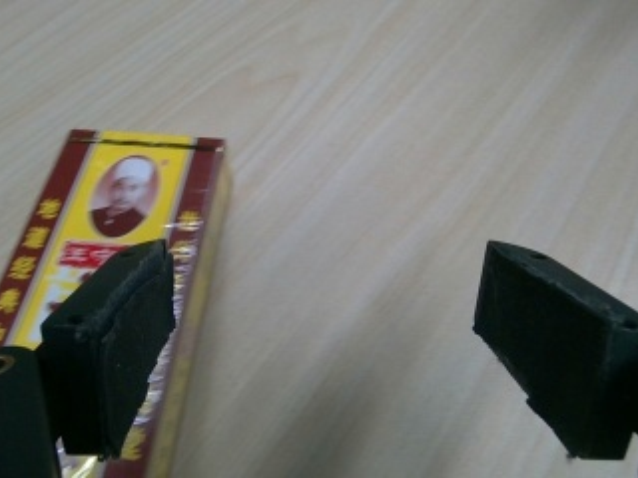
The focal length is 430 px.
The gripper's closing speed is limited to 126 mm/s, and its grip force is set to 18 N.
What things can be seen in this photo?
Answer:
A yellow and dark red box with a portrait on it, a light wood-grain surface and the two black fingers of a gripper are in view.
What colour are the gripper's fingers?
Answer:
The gripper's fingers are black.
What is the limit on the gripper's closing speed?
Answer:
The closing speed is limited to 126 mm/s.
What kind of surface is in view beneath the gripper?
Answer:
It is a pale surface with a wood-grain pattern.
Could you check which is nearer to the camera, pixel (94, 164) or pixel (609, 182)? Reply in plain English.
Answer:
For pixel (94, 164) versus pixel (609, 182), closer to the camera is pixel (94, 164).
